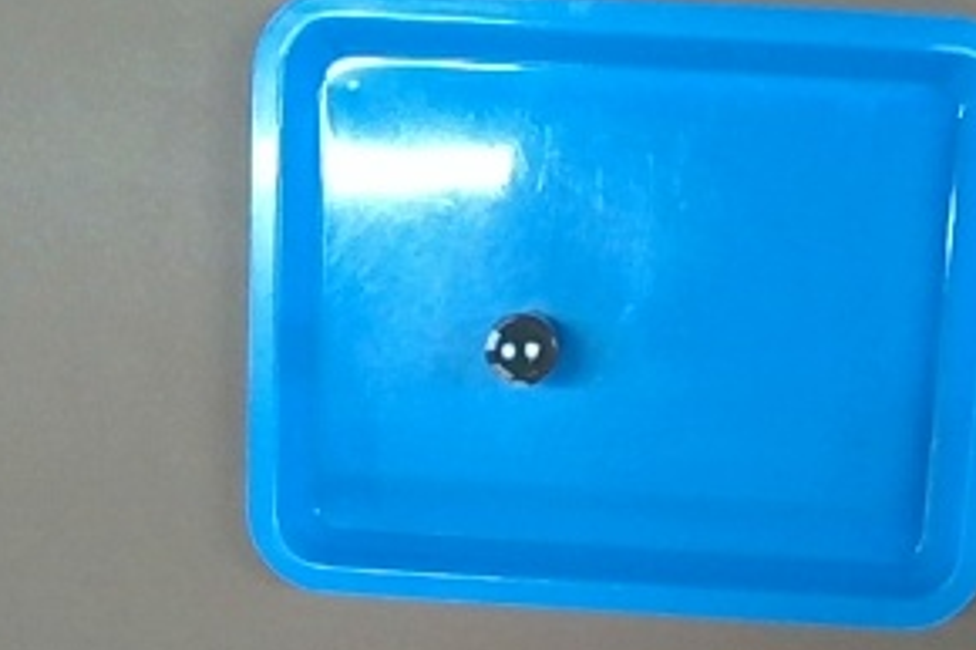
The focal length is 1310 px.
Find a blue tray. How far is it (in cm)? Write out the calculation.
Pixel: (742, 217)
Endpoints: (614, 607), (649, 5)
Size in the image = √((649 - 614)² + (607 - 5)²) = 603 px
Real size ≈ 26.1 cm
Distance from the camera = focal length · real size / size in the image = 1310 · 26.1 / 603 = 56.7 cm
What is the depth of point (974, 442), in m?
0.571
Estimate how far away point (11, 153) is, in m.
0.593
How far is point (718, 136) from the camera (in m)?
0.583
